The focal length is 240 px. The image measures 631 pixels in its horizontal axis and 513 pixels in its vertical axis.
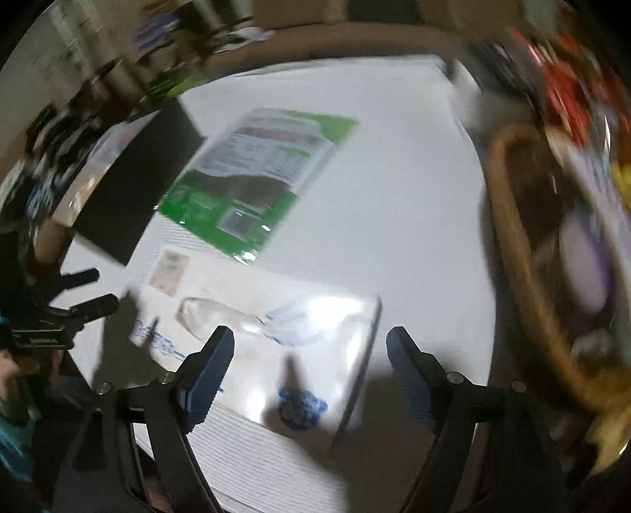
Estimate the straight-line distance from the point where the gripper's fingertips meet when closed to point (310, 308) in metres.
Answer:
0.064

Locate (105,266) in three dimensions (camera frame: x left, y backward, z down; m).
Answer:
(0.363, -0.319, 0.006)

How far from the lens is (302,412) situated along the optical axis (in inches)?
6.23

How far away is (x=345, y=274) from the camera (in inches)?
8.86

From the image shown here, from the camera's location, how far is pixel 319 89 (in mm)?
396

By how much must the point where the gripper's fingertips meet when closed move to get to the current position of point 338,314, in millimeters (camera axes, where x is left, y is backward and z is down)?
(-21, -56, 4)

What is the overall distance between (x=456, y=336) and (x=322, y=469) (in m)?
0.163

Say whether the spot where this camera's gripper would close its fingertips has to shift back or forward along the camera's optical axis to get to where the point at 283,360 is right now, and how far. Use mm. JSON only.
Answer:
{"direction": "forward", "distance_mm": 51}

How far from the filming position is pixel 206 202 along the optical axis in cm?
30.0

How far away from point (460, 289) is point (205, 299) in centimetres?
24.2

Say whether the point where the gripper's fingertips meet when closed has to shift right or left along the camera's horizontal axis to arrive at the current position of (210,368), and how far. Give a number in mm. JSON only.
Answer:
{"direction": "left", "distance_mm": 39}

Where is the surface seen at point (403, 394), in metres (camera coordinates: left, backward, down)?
(-0.077, -0.167, 0.108)

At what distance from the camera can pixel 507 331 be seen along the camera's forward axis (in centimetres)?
16.3

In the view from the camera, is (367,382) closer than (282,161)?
Yes

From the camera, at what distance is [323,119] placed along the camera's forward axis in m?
0.336

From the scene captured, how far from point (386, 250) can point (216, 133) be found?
38.9cm

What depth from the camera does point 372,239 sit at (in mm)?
235

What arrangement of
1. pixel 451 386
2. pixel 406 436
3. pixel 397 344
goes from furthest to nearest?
pixel 406 436 → pixel 397 344 → pixel 451 386

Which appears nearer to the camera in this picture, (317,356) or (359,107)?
(317,356)

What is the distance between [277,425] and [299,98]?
0.498m

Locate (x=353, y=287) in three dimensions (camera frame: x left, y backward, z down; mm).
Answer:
(-40, -218, 22)

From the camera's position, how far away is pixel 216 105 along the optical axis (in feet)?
1.530

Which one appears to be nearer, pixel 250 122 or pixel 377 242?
pixel 377 242

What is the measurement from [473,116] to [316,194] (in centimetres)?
26.2

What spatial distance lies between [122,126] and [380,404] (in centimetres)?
67.8

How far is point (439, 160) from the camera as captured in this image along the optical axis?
26.1cm

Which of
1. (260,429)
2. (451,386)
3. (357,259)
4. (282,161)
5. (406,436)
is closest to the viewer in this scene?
(451,386)
